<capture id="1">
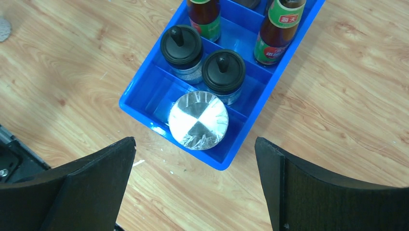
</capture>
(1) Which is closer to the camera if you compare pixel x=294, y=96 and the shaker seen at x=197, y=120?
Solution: The shaker seen at x=197, y=120.
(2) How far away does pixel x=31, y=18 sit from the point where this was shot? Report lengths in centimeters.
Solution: Approx. 47.2 cm.
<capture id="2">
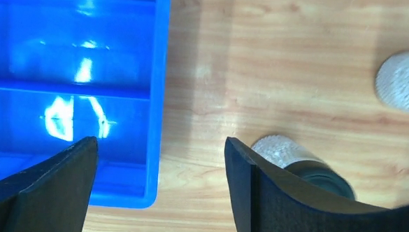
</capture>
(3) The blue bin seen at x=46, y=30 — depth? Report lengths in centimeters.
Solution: Approx. 29.6 cm.
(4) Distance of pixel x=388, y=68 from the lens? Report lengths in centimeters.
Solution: Approx. 32.6 cm.
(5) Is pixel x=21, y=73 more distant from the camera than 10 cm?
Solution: Yes.
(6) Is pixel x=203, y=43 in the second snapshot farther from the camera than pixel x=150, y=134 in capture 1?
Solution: No.
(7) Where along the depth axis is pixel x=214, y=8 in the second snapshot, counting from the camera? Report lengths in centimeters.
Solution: Approx. 31.3 cm.
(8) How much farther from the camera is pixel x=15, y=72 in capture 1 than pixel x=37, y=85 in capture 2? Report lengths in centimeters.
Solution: 16.6 cm.
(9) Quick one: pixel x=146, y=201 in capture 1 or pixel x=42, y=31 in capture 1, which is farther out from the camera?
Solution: Pixel x=42, y=31 in capture 1.
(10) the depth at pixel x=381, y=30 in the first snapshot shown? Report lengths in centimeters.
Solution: Approx. 38.5 cm.
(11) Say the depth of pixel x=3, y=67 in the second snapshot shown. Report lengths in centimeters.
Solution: Approx. 29.8 cm.
